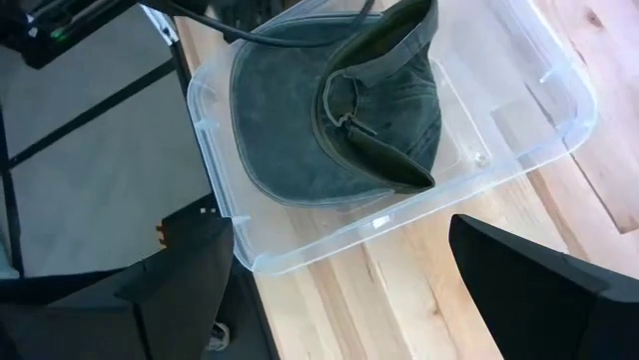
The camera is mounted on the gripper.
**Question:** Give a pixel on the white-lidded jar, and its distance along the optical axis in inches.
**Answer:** White-lidded jar not visible

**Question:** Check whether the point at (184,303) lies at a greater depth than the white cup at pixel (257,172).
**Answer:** Not in view

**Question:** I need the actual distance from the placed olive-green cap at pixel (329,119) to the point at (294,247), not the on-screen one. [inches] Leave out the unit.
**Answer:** 7

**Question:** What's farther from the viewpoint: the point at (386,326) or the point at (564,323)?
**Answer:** point at (386,326)

